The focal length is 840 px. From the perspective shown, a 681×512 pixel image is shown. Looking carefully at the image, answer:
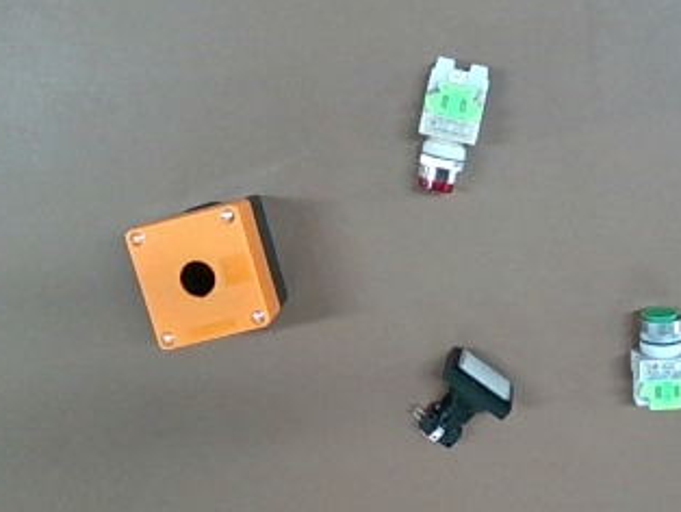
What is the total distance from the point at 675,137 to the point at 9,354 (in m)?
0.48

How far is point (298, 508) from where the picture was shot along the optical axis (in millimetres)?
608

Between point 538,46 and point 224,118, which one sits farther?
point 224,118

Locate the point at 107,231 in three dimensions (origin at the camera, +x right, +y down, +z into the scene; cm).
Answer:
(-15.6, -1.7, 58.6)

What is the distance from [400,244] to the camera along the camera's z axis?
563 mm

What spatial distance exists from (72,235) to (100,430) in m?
0.14

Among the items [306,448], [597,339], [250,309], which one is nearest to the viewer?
[250,309]

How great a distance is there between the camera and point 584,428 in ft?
1.88

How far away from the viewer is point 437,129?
519 mm

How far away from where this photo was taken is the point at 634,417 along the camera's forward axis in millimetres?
566

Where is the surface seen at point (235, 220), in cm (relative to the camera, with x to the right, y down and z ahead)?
(-6.1, -2.1, 50.9)

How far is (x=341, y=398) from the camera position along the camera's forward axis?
0.59 meters

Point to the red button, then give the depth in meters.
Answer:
(450, 122), 0.517 meters

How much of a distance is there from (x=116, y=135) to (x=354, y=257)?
17.7 cm

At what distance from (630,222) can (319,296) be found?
0.21m

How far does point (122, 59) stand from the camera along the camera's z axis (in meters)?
0.56

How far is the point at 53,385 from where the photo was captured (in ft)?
2.01

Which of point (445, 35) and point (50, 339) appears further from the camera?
point (50, 339)
